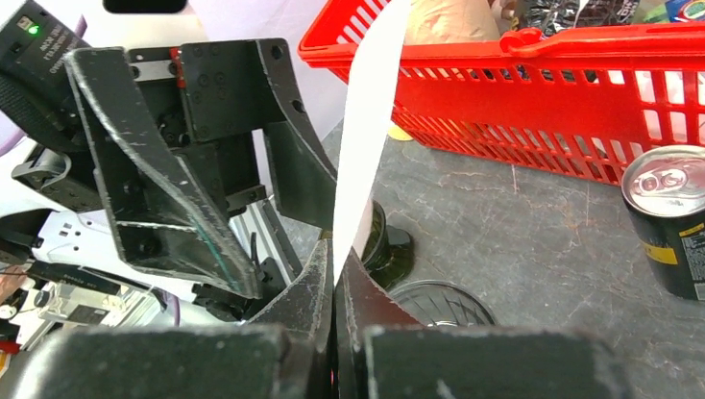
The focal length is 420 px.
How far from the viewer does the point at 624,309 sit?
0.373 m

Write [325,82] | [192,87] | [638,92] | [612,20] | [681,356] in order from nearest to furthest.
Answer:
[192,87]
[638,92]
[681,356]
[612,20]
[325,82]

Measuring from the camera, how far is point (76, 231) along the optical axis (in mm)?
478

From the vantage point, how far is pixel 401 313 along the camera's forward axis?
0.081 metres

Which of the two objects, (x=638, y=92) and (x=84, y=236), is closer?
(x=638, y=92)

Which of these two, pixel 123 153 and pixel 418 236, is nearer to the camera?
pixel 123 153

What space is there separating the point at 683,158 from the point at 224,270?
28.7 cm

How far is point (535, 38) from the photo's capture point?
264mm

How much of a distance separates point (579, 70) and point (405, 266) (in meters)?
0.324

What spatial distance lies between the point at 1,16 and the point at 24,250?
33.3cm

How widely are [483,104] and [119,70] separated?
0.315 meters

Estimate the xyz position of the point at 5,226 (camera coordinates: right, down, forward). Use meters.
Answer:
(-0.383, 0.030, 0.440)

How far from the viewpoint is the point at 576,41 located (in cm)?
24.2

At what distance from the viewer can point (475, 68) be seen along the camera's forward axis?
0.318 m

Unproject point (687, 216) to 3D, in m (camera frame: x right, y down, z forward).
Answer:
(0.200, 0.010, 0.251)

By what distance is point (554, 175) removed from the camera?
1.568ft

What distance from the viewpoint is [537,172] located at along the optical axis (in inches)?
19.41

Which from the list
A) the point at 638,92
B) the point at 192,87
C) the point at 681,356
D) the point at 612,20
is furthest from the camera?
the point at 612,20

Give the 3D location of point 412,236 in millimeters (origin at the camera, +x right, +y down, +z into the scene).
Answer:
(80, 49, 560)

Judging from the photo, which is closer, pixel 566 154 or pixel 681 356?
pixel 681 356

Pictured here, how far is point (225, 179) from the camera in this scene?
241 mm

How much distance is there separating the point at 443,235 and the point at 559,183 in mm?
146

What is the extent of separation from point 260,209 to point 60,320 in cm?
57.5
